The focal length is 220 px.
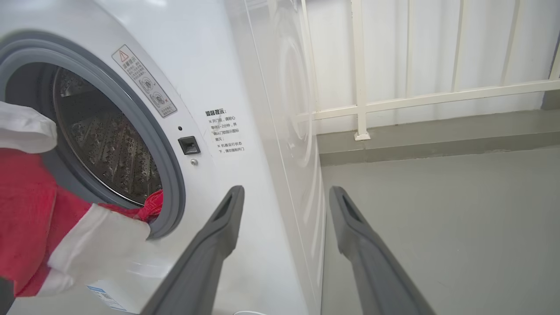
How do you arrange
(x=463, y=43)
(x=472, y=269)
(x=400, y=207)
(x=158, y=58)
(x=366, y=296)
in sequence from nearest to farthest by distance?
(x=366, y=296) → (x=158, y=58) → (x=472, y=269) → (x=400, y=207) → (x=463, y=43)

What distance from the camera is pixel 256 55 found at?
22.0 centimetres

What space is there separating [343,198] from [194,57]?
17.9 cm

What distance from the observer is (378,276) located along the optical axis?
64mm

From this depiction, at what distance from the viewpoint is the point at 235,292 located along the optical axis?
380mm

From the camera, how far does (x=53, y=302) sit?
27.30 inches

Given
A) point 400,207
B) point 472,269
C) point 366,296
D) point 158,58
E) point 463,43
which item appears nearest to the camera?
point 366,296

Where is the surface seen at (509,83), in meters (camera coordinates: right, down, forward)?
(1.027, -0.398, 0.885)

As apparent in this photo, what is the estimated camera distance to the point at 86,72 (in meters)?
0.239

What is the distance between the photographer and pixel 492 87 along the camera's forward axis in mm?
900

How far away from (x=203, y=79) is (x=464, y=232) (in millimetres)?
771

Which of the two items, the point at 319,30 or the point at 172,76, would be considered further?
the point at 319,30

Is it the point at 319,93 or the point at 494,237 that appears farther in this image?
the point at 319,93

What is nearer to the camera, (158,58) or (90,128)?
(158,58)

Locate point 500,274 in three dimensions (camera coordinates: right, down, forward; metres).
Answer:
(0.528, 0.239, 0.475)

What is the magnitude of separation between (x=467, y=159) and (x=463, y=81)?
36.7 centimetres

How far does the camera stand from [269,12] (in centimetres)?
26.5

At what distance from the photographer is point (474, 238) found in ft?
1.878

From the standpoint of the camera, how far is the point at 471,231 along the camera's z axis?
59.6cm

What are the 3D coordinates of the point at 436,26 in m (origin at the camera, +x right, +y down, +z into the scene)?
(0.690, -0.637, 0.891)

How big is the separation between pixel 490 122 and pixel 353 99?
649 mm

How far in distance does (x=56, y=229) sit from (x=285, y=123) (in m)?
0.315

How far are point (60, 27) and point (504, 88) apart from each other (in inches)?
55.45
